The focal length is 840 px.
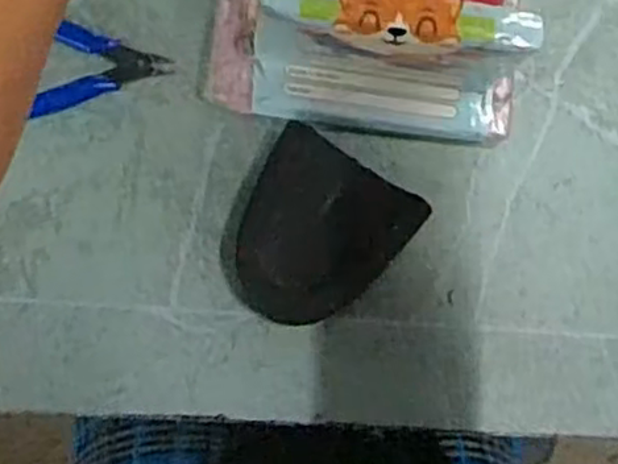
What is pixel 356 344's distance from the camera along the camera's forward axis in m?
0.529

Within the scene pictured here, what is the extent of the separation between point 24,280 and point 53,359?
0.051 metres

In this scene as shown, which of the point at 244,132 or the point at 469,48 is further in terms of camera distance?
the point at 244,132

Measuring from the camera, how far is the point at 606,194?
21.85 inches

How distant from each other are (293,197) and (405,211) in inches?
2.77

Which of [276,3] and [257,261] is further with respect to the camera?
[257,261]

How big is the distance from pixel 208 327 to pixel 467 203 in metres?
0.182

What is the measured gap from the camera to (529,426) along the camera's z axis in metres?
0.538

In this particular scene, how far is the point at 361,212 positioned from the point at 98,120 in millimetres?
174

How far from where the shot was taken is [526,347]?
53.9cm

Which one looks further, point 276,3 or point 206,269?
point 206,269

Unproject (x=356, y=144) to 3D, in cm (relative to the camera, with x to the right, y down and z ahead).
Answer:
(3.0, -5.6, 53.5)

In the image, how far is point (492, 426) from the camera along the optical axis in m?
0.538

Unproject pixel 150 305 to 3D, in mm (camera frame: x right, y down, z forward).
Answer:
(-97, 45, 518)

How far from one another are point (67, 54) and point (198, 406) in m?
0.232

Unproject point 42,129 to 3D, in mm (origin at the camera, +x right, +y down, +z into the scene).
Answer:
(-164, -63, 519)

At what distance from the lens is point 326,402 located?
0.521 m

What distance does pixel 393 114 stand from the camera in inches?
20.73

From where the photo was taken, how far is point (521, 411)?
1.769ft

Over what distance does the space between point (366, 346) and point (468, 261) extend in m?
0.085

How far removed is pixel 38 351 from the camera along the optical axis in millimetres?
507
